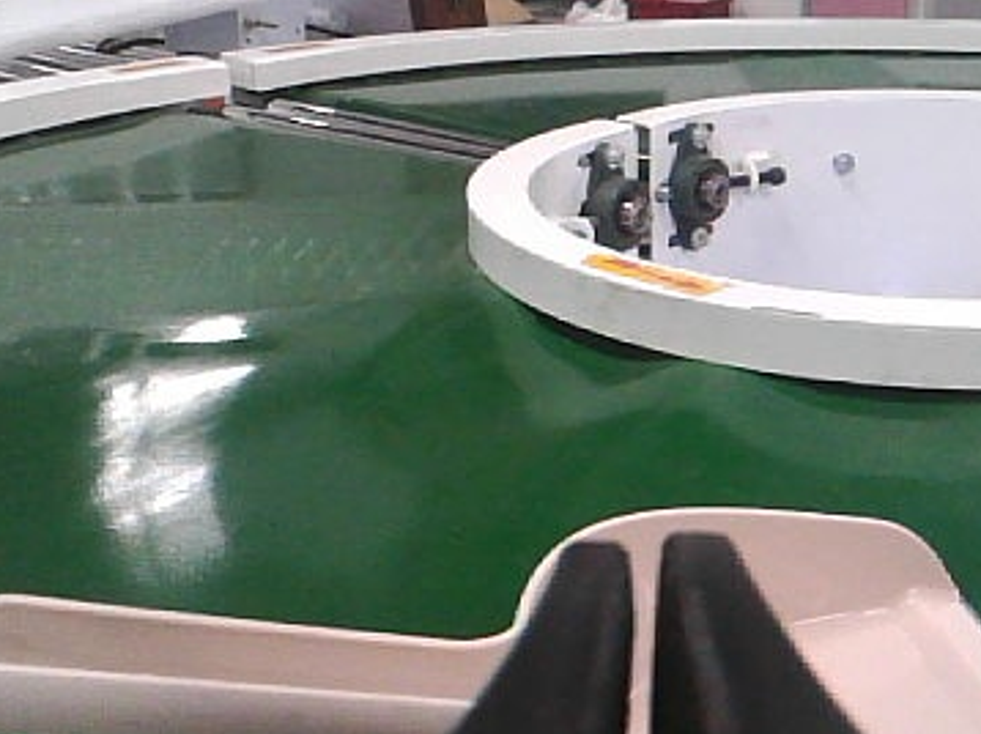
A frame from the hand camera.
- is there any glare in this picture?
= yes, there's a bright white reflection on the left side of the shiny green surface.
- Per the end effector's camera, does it need to go up or down to point at the spot at pixel 913,702?
= down
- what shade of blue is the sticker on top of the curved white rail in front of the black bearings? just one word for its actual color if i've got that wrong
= orange
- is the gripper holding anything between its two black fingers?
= no, there's nothing gripped between the fingers.
- How far does the TCP still need to travel forward to reach the level of the spot at pixel 913,702? Give it in metres. Just the number.
= 0.226
